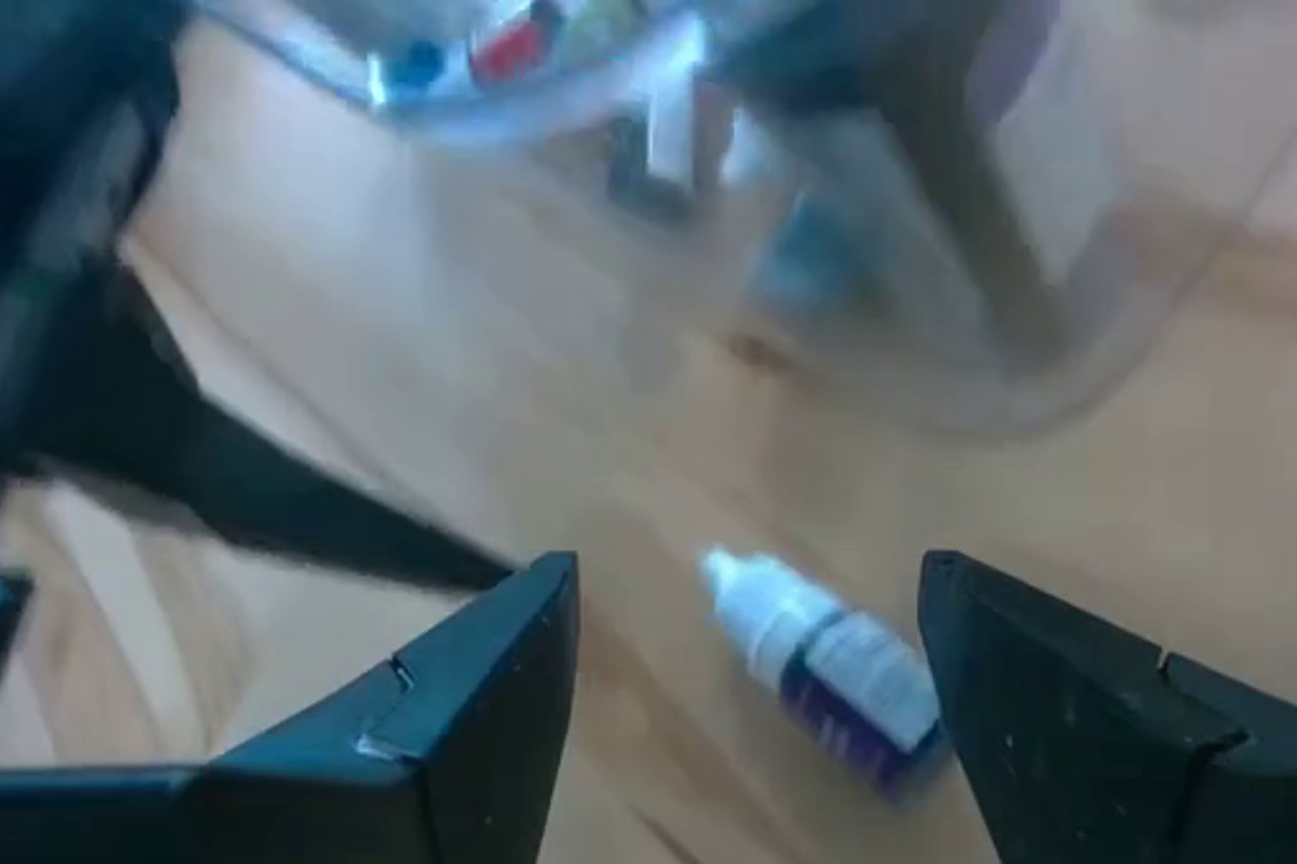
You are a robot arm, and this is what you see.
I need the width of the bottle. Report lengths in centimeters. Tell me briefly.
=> My estimate is 1.8cm.
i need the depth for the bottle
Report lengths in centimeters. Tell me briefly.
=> It's about 12.0cm away.
